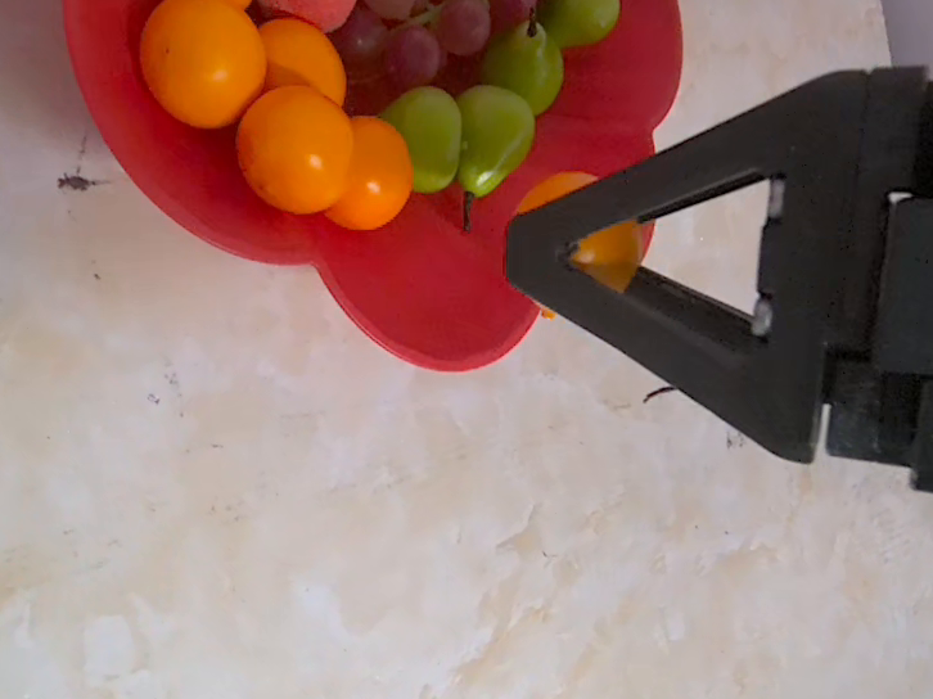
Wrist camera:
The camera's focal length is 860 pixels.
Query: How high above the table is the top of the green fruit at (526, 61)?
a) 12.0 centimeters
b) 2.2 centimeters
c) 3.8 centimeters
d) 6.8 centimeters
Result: c) 3.8 centimeters
